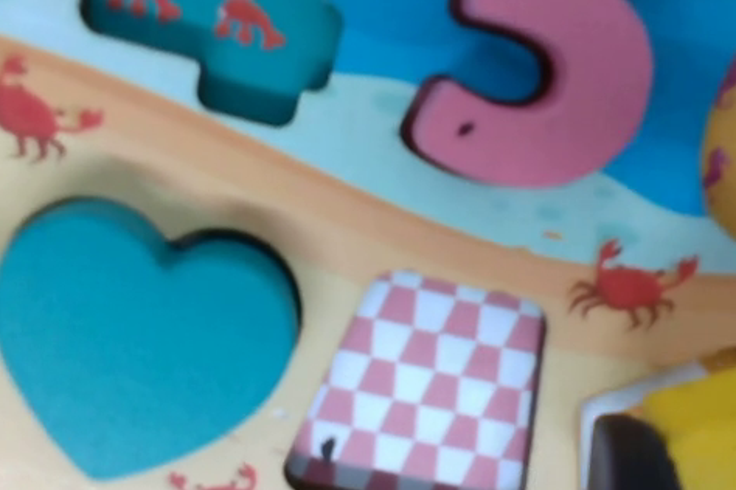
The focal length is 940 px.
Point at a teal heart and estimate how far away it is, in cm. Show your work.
Pixel: (124, 334)
Opposite edges: (24, 393), (257, 243)
Apparent size = sqrt((257 - 24)**2 + (393 - 243)**2) = 277 px
Actual size ~ 2.8 cm
Depth = focal length * actual size / apparent size = 940 * 2.8 / 277 = 9.5 cm
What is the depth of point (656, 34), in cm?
9.8
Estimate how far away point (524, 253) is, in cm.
10.3
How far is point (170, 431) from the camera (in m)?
0.099
